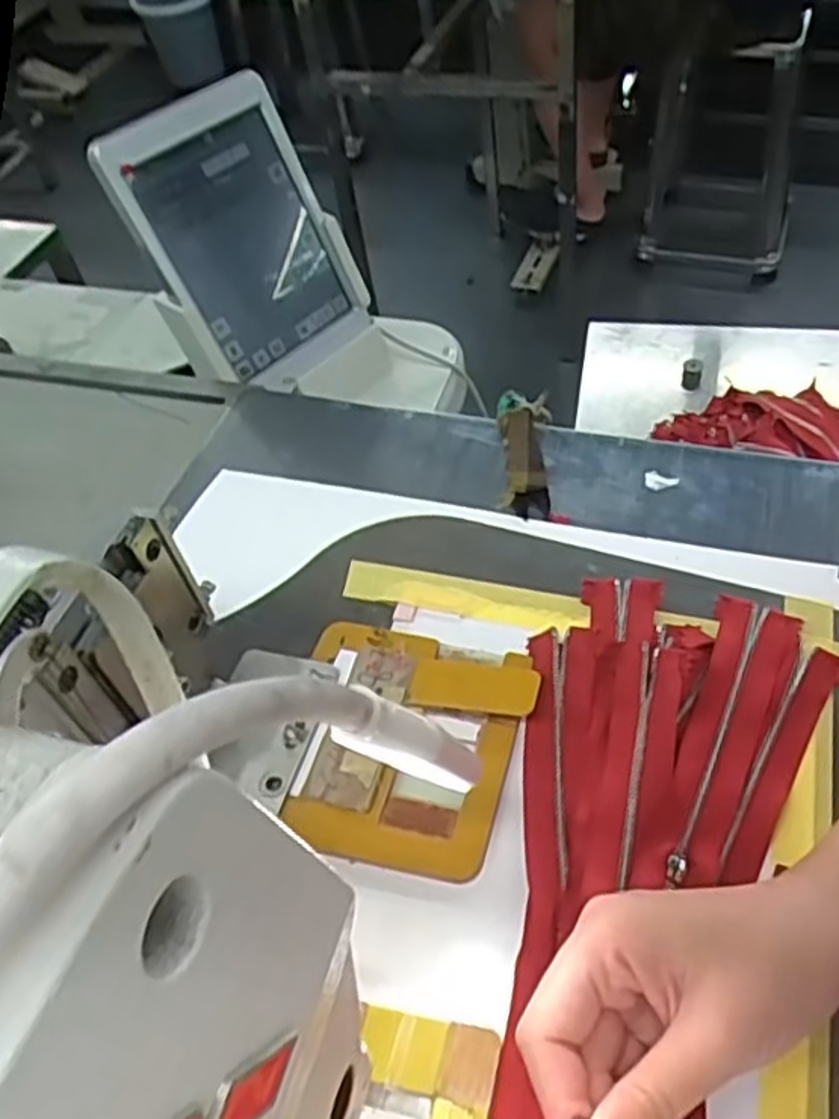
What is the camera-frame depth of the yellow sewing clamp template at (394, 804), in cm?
40.1
